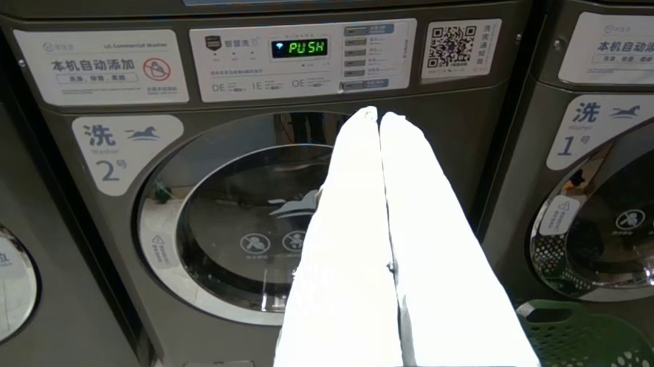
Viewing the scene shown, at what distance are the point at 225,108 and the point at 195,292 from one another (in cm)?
41.6

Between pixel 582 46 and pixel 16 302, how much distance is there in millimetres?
1020

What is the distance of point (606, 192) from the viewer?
2.732 feet

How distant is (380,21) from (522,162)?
372 mm

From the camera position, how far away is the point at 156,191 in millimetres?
738

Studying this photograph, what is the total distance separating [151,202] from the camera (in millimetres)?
755

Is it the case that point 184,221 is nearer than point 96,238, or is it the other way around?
point 184,221

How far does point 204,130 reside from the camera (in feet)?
2.168

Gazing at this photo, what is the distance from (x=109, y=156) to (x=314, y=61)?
0.320 metres

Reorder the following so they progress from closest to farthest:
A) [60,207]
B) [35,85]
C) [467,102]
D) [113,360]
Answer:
[35,85], [467,102], [60,207], [113,360]

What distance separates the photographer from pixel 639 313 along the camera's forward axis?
1.112 meters

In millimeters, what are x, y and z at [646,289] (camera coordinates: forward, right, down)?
(1010, 669, 222)

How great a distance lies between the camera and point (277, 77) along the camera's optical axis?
61.4 centimetres

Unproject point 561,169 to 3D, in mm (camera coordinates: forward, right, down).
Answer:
(785, 383, -22)

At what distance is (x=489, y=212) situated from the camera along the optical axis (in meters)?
0.904

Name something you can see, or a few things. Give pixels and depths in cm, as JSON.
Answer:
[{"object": "green laundry basket", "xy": [599, 360], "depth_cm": 109.9}]

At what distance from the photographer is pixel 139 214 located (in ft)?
2.527

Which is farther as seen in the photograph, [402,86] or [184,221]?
[184,221]
